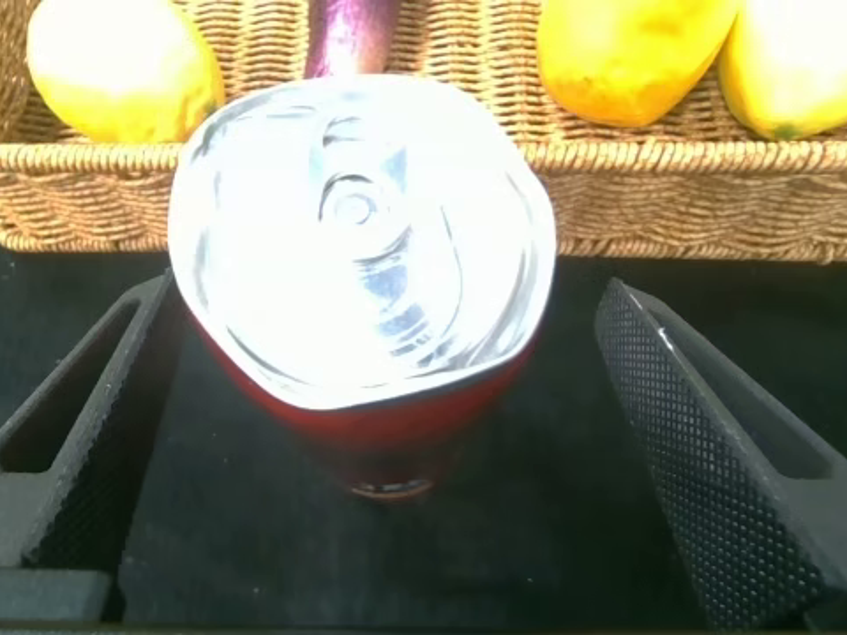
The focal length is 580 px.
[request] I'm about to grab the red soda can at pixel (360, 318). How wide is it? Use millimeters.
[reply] 55 millimeters
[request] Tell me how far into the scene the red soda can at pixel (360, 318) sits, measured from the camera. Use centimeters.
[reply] 8.1 centimeters
